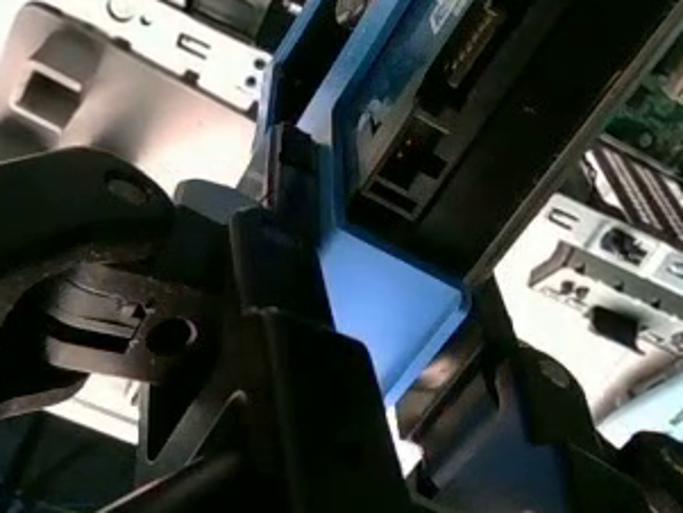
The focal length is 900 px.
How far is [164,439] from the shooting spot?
107 millimetres

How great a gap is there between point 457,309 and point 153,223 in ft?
0.169

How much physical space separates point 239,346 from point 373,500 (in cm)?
2.5

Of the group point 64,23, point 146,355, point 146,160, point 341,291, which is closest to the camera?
point 146,355

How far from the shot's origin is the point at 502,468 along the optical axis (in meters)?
0.115

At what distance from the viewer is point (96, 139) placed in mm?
503

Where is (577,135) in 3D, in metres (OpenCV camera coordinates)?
(0.034, -0.017, 0.130)

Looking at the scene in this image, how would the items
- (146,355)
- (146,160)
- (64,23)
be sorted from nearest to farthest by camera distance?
(146,355)
(64,23)
(146,160)

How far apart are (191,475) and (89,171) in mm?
42

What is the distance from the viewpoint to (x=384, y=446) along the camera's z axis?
0.284 ft

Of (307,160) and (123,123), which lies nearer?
(307,160)

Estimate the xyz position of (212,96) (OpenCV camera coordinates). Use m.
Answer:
(-0.071, -0.087, 0.491)

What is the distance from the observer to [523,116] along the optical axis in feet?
0.426

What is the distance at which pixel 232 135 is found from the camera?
0.502m

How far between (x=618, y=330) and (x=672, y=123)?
134 millimetres

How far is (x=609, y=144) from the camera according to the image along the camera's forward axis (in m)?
0.476

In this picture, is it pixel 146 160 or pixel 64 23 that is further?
pixel 146 160

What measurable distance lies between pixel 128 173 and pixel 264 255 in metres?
0.020

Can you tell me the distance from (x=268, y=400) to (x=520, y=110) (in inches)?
2.54

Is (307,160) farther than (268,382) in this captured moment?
Yes

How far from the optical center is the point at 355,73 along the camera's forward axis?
15.8 centimetres

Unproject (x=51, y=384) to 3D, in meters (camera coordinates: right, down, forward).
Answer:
(-0.035, 0.015, 0.105)

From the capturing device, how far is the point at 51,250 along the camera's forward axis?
0.093 metres
